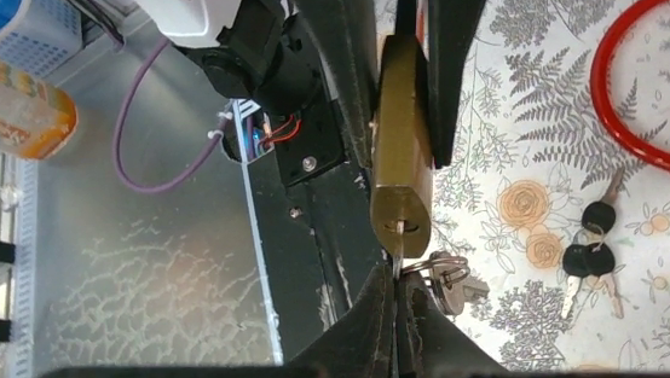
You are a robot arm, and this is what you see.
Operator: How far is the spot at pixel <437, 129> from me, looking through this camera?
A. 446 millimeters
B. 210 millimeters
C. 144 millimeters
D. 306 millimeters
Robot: C
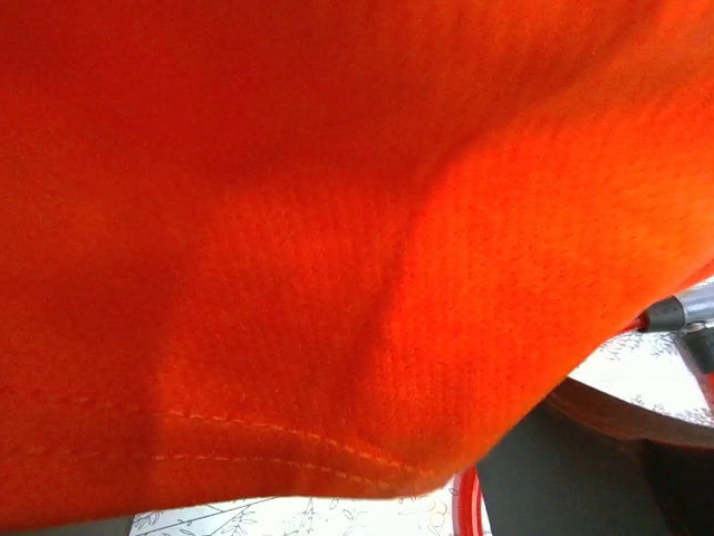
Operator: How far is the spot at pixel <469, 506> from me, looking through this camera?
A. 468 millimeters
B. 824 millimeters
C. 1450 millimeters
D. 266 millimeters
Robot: D
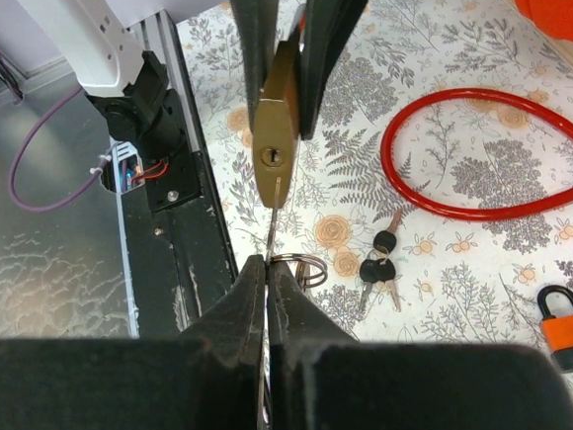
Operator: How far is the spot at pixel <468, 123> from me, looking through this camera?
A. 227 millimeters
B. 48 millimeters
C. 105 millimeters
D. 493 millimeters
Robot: D
